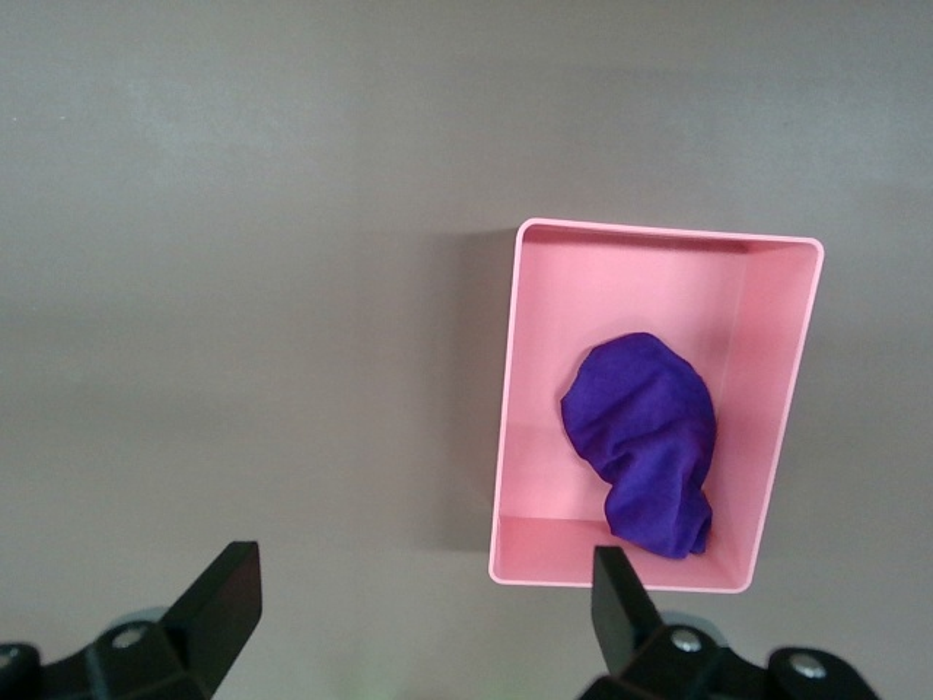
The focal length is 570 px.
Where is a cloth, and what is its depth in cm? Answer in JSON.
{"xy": [642, 438], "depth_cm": 54.8}
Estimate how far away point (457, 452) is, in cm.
58.0
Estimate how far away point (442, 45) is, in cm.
48.4
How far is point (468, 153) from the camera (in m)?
0.506
